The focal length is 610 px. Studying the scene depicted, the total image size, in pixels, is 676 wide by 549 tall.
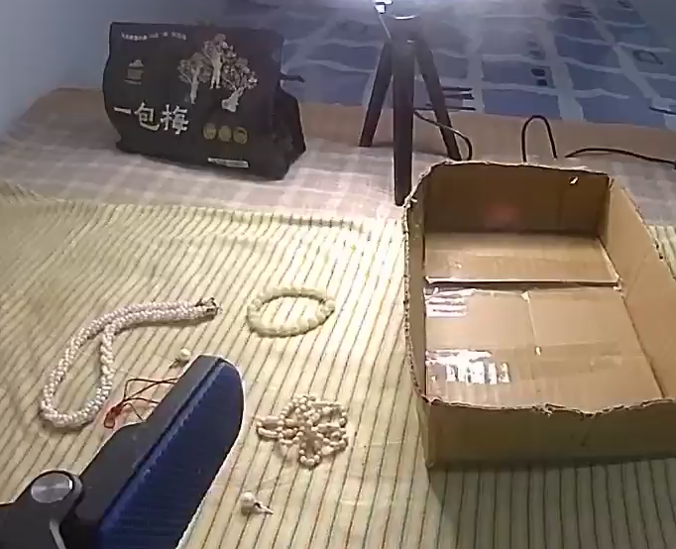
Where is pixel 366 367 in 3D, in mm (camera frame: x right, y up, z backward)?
(18, -62, -408)

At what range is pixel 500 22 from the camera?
1.17m

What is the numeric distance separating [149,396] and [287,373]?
97mm

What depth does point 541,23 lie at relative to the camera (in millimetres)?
1189

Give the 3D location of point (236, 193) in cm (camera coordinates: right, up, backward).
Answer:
(-10.3, 7.7, -60.3)

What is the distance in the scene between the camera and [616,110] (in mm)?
788

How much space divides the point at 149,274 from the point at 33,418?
16.9cm

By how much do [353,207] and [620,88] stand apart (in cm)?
58.3

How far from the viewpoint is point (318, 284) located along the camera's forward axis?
1.587ft

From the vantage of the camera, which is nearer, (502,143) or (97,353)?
(97,353)

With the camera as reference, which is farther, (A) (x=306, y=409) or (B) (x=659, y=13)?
(B) (x=659, y=13)

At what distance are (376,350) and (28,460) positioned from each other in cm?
25.4

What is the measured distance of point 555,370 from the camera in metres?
0.38

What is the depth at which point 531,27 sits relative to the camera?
3.780ft

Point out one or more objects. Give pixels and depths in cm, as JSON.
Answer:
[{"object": "cardboard box", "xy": [555, 427], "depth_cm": 29.6}]

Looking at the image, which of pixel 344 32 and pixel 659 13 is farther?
pixel 659 13

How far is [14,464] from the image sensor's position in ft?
1.15

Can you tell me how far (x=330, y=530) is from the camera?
12.38 inches
